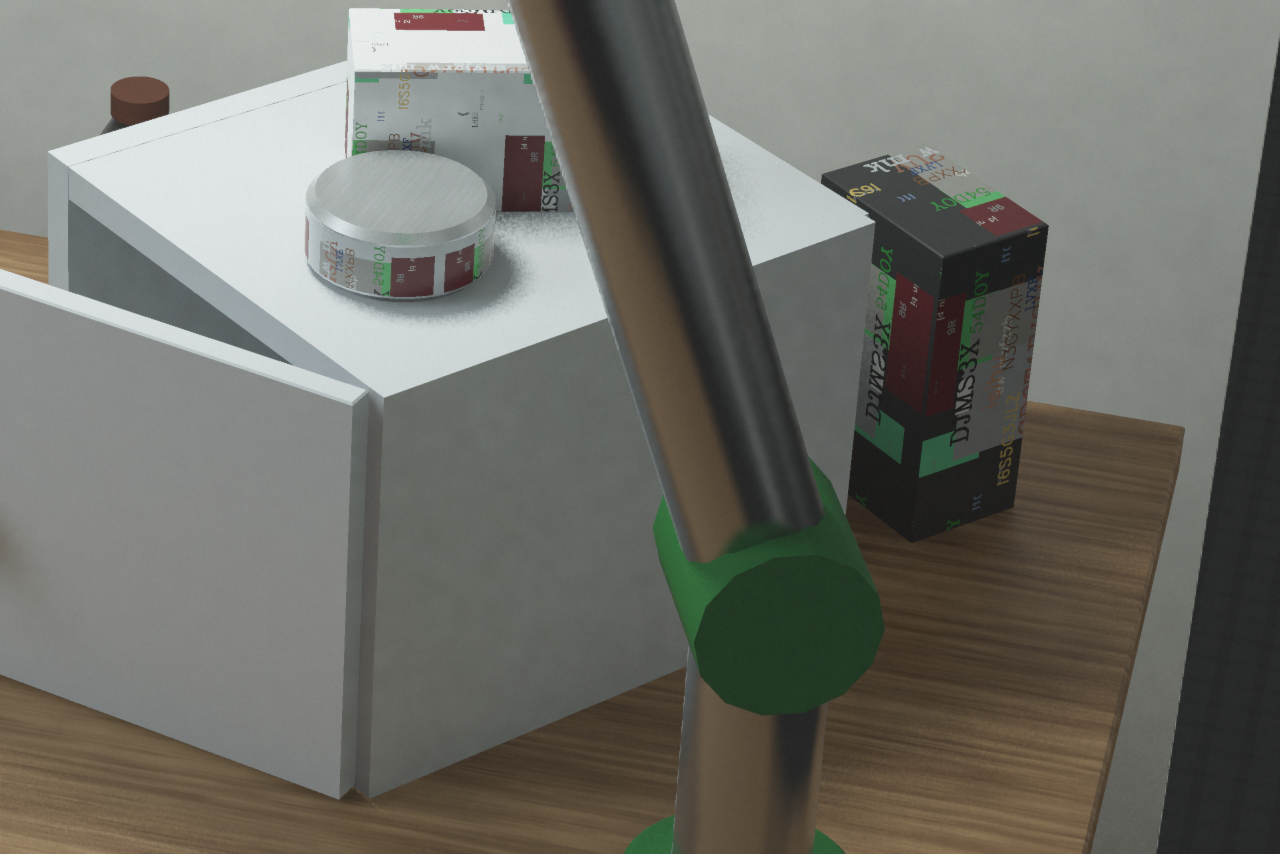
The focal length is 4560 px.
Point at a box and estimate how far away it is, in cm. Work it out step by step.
Position in the image: (941, 341)
Opposite edges: (929, 145), (962, 524)
Apparent span = sqrt((962 - 929)^2 + (524 - 145)^2) = 380 px
Actual span: about 19.1 cm
Depth = focal length * actual span / apparent span = 4560 * 19.1 / 380 = 229.2 cm
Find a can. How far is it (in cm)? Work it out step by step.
Position in the image: (399, 225)
Opposite edges: (305, 223), (494, 228)
Apparent span = sqrt((494 - 305)^2 + (228 - 223)^2) = 189 px
Actual span: about 8.4 cm
Depth = focal length * actual span / apparent span = 4560 * 8.4 / 189 = 202.7 cm
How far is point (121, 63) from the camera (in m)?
2.69
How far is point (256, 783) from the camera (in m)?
2.07
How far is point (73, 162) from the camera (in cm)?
211.2
